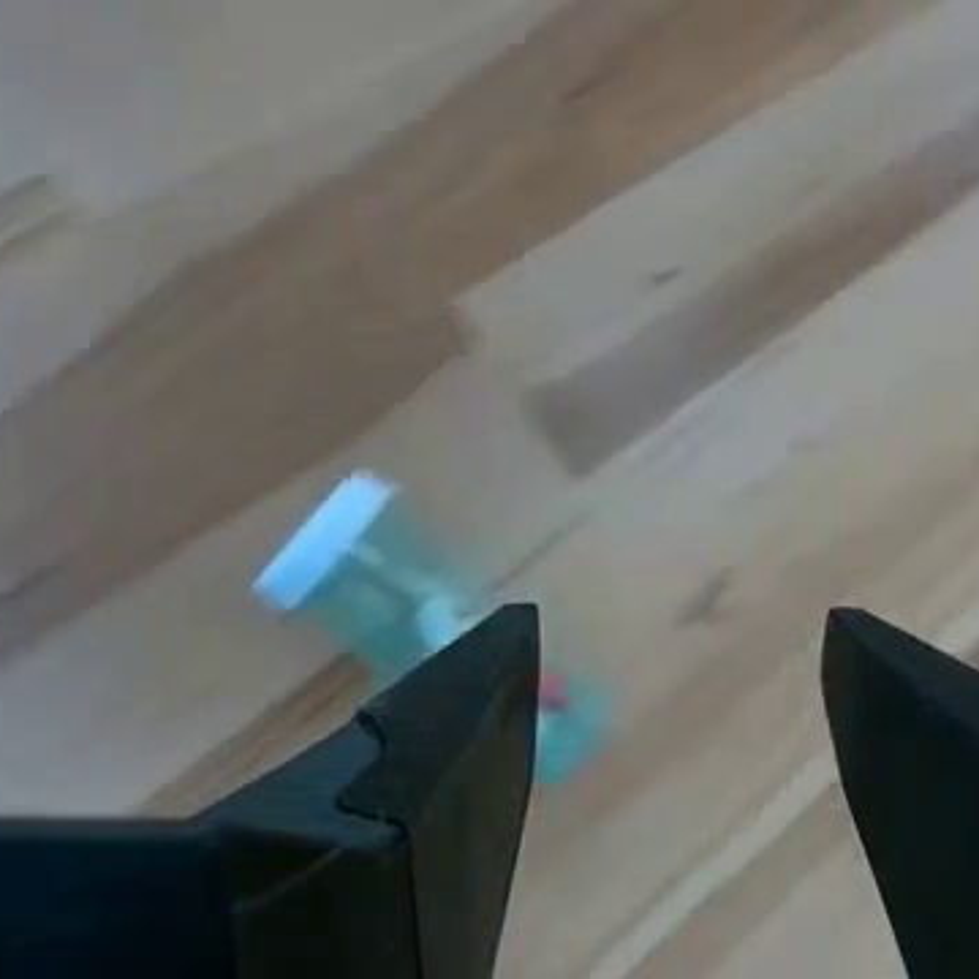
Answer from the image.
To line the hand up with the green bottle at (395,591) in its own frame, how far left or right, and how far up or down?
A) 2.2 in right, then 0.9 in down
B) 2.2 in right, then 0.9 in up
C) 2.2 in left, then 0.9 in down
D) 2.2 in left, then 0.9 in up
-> C) 2.2 in left, then 0.9 in down
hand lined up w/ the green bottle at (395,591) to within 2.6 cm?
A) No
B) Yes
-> A) No
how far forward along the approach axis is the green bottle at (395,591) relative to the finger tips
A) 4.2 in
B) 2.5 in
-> B) 2.5 in
